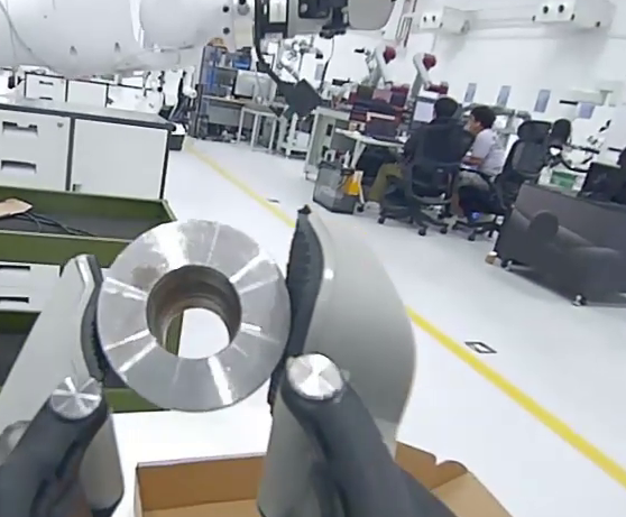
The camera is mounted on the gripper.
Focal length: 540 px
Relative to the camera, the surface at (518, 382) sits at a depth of two hundred thirty-two centimetres.
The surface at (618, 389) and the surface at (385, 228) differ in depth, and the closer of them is the surface at (618, 389).
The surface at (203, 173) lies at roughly four hundred eighty-four centimetres from the camera.
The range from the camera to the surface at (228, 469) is sixty-one centimetres.
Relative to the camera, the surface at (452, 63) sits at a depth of six hundred ninety centimetres.
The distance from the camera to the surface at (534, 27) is six hundred thirty-five centimetres.
